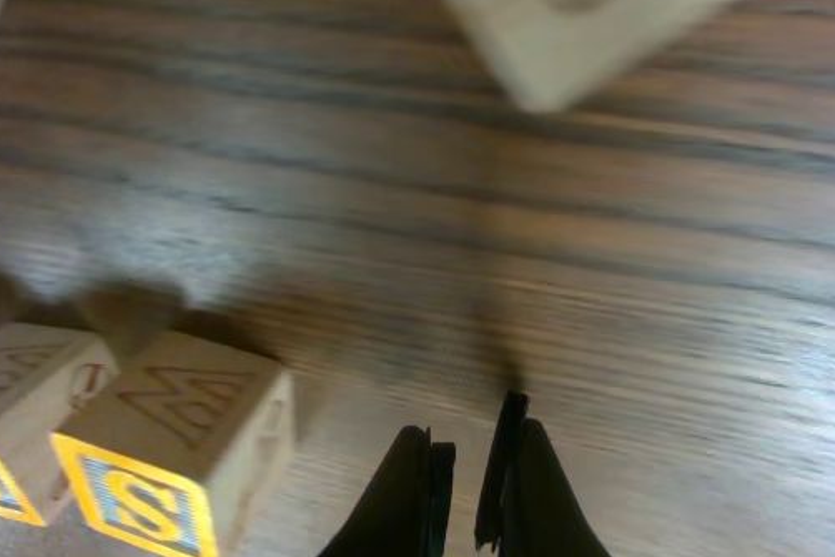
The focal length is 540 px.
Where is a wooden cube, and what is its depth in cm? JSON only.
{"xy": [177, 446], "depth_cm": 9.8}
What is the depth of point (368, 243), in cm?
9.4
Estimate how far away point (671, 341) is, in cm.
8.8
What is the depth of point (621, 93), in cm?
7.2
